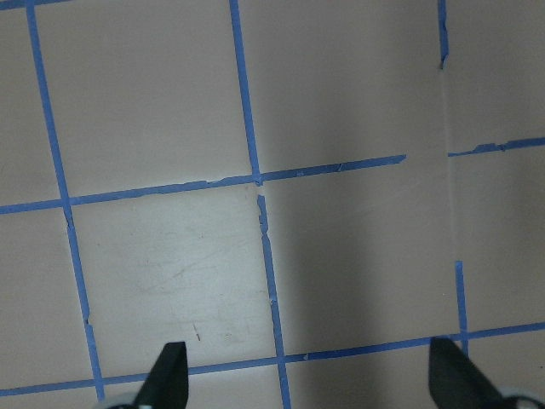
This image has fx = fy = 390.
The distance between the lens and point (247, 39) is 47.2 cm.
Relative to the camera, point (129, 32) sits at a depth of 46.9 cm.
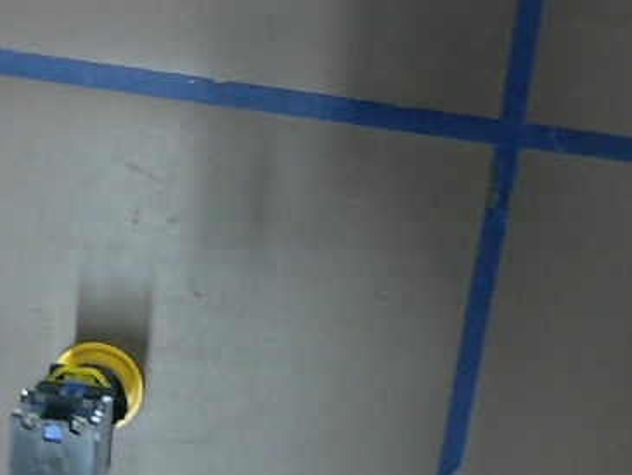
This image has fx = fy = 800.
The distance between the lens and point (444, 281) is 34.4 cm.
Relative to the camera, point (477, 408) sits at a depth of 35.5 cm.
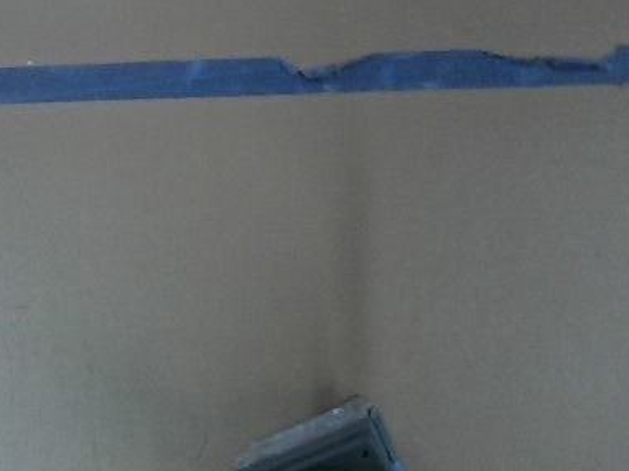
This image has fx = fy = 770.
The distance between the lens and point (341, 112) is 20.1 cm.
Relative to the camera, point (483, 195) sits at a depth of 20.0 cm.
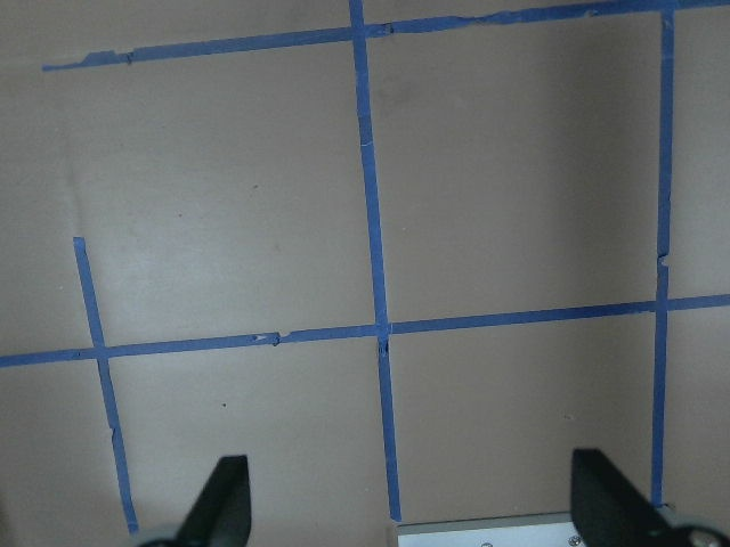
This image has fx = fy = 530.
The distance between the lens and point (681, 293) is 44.8 cm.
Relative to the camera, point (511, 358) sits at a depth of 46.2 cm.
